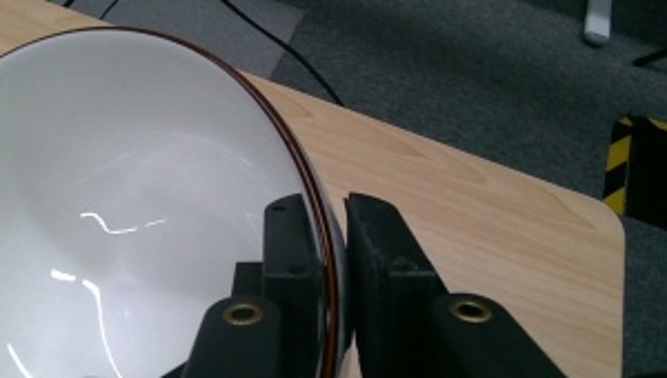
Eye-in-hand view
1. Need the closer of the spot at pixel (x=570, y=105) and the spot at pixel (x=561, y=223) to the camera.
the spot at pixel (x=561, y=223)
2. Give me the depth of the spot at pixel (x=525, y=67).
~1.35 meters
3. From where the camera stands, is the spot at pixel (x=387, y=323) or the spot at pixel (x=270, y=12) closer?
the spot at pixel (x=387, y=323)
